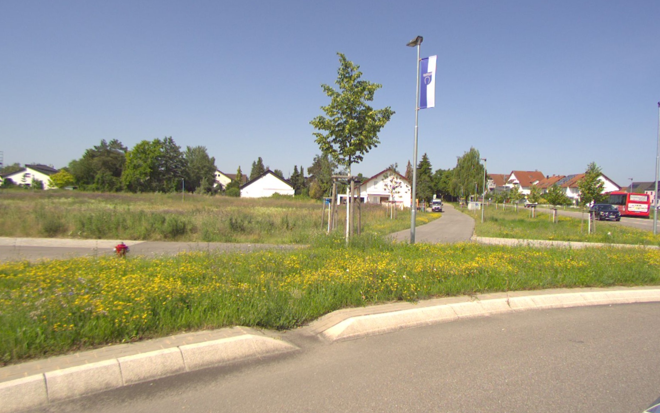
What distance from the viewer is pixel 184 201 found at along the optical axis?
223ft

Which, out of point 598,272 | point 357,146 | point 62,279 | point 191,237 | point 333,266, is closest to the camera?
point 62,279

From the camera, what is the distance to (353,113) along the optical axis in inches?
388

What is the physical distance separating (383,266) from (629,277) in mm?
4556

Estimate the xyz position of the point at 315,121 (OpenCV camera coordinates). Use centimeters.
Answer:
(-34, -195, 1001)

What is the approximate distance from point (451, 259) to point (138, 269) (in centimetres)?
577

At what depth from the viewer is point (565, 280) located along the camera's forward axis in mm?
7173

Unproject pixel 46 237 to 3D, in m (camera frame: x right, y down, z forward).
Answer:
(-12.00, 1.25, 17.51)

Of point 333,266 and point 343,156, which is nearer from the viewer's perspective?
point 333,266

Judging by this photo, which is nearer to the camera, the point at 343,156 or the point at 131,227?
the point at 343,156

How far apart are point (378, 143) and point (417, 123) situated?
12.3ft

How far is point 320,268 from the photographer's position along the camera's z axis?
7.47 m

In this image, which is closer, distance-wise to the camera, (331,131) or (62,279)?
(62,279)

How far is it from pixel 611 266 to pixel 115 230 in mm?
17195

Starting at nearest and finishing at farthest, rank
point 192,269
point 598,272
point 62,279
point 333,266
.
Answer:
point 62,279
point 192,269
point 333,266
point 598,272

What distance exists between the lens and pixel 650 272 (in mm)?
7789

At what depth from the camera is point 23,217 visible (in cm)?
2015

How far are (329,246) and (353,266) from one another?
2070 mm

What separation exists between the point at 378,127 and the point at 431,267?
3.65 meters

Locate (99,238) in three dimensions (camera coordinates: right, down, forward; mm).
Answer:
(-9721, 1283, 17490)

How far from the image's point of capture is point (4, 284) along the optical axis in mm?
4737

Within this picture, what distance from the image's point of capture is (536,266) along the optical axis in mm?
7748

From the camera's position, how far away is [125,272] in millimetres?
6029
